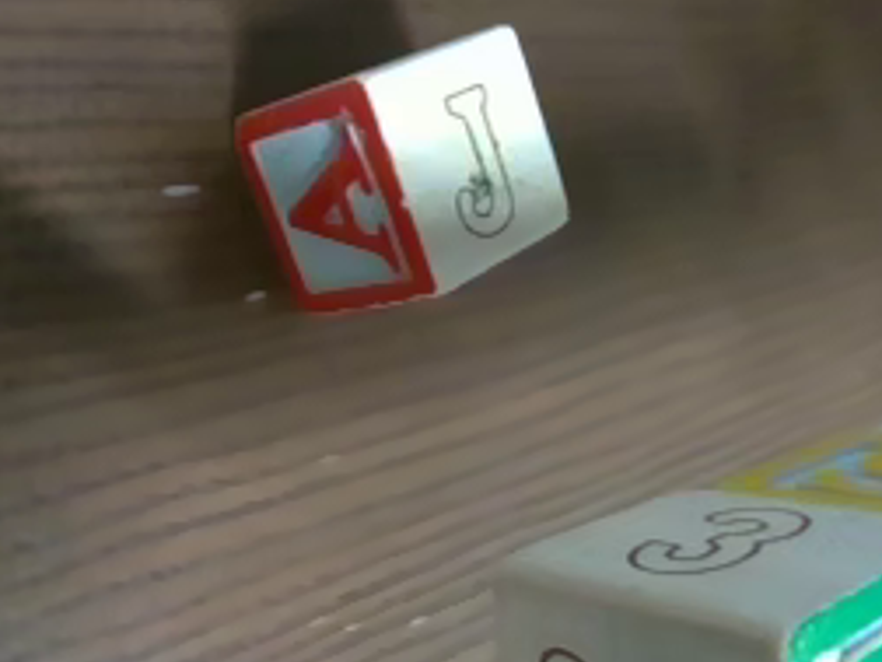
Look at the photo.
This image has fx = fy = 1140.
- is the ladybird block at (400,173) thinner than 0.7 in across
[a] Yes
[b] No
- b
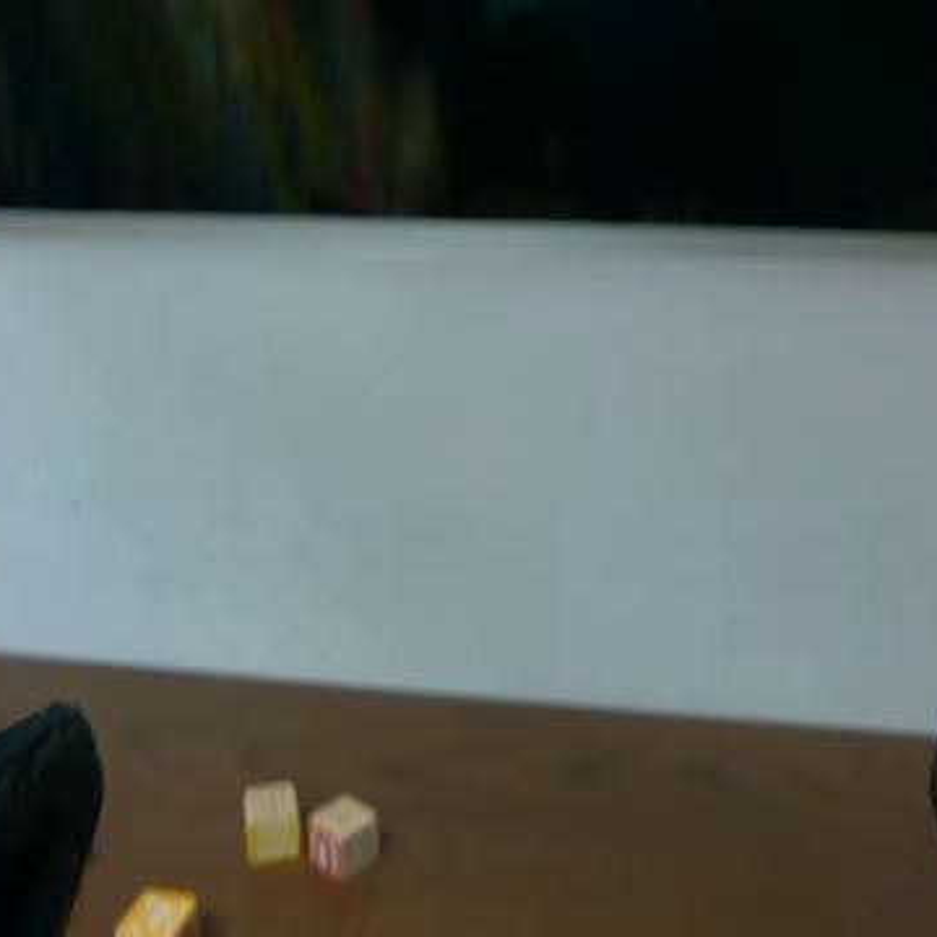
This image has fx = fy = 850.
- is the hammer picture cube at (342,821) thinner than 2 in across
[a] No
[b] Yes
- b
